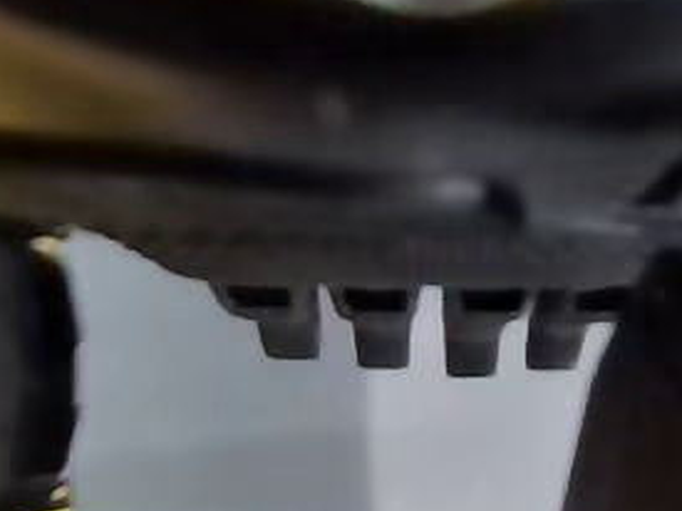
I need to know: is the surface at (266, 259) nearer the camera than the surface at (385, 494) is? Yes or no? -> yes
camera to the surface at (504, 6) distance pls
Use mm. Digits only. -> 49
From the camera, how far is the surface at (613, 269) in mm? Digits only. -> 69
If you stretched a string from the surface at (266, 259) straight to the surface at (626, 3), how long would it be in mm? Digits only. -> 41
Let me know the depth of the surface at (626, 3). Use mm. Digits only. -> 47
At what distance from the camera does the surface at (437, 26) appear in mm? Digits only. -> 49
